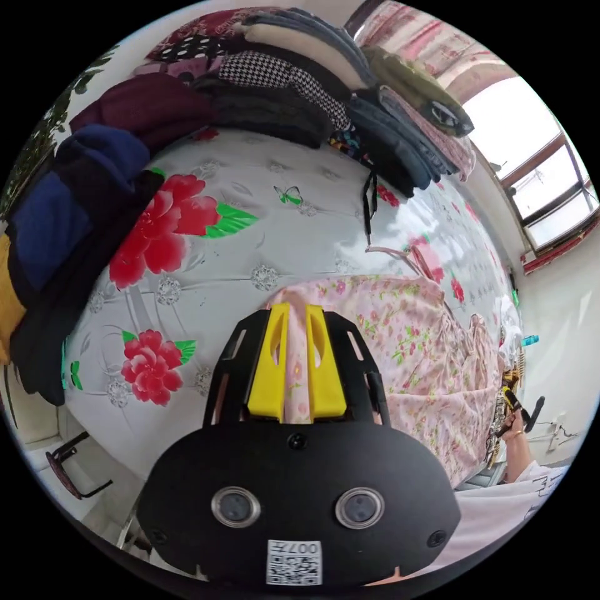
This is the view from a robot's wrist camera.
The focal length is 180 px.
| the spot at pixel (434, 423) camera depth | 22.6 centimetres |
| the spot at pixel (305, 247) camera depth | 23.5 centimetres |
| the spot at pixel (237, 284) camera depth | 19.2 centimetres |
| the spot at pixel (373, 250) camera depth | 27.9 centimetres |
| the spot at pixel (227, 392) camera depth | 6.4 centimetres |
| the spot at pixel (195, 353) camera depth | 16.0 centimetres |
